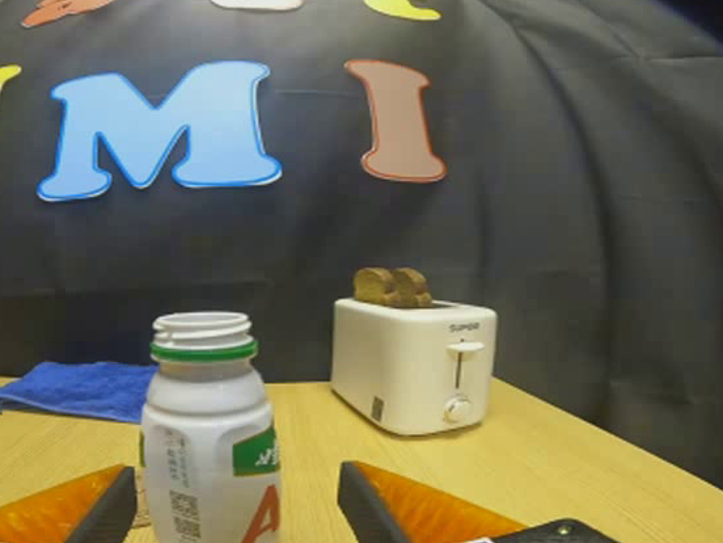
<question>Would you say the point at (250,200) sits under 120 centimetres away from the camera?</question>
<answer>yes</answer>
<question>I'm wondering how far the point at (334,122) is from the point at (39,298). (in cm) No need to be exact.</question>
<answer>53 centimetres</answer>
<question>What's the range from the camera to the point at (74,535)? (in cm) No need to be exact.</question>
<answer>6 centimetres</answer>
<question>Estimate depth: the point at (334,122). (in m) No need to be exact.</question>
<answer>0.62 metres</answer>
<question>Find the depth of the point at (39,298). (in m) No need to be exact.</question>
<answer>0.51 metres</answer>
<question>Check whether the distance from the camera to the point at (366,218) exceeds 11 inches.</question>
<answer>yes</answer>
